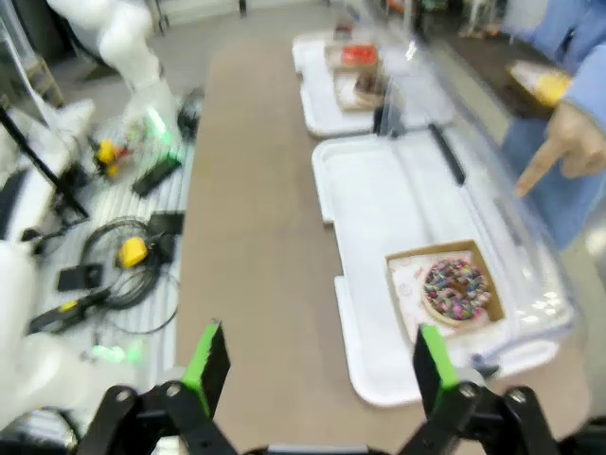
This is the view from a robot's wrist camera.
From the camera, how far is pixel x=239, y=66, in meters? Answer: 0.889 meters.
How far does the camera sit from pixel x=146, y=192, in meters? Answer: 0.825 meters.
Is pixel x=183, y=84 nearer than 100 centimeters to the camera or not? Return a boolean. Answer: False
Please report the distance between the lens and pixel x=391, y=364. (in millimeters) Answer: 408 millimeters.
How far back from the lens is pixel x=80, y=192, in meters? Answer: 0.873 meters.
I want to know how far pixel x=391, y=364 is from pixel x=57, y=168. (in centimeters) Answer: 105.0 centimeters.
